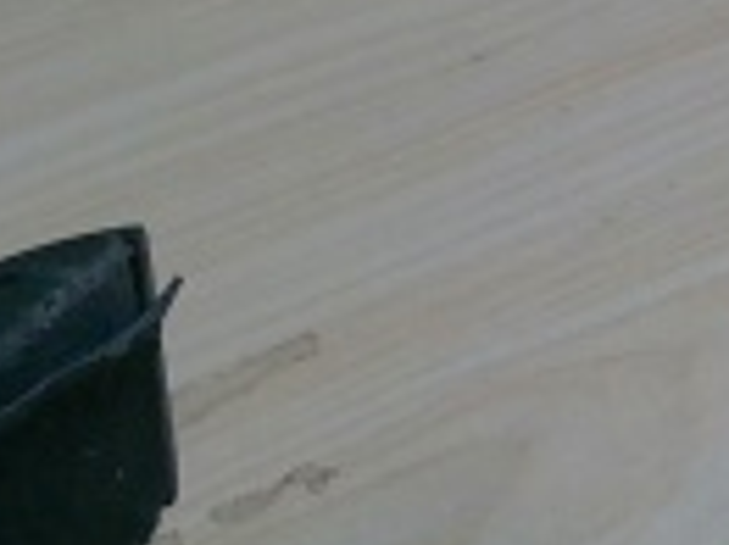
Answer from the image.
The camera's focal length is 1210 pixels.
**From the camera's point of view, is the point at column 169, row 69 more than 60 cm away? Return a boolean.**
False

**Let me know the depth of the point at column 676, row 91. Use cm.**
23.5 cm.

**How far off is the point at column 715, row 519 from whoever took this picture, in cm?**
16.9 cm.

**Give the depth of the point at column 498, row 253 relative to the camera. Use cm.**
21.6 cm.

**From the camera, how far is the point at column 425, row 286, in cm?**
21.4 cm.

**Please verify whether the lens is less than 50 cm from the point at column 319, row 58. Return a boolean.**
True

